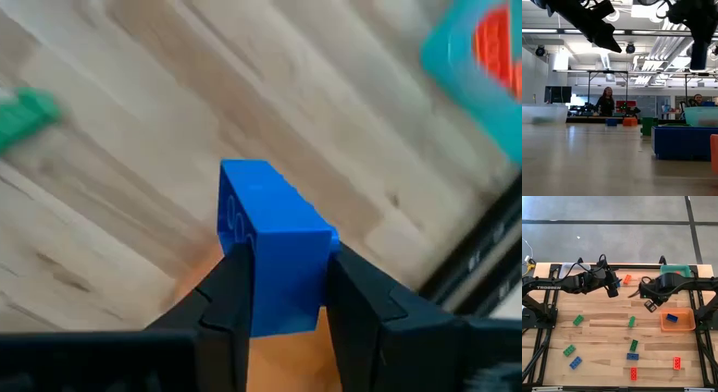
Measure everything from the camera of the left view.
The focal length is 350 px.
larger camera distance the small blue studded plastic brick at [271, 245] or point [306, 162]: point [306, 162]
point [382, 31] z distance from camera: 30.2 cm
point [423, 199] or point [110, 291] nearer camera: point [110, 291]
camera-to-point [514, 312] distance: 40.3 cm
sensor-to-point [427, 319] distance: 6.2 cm
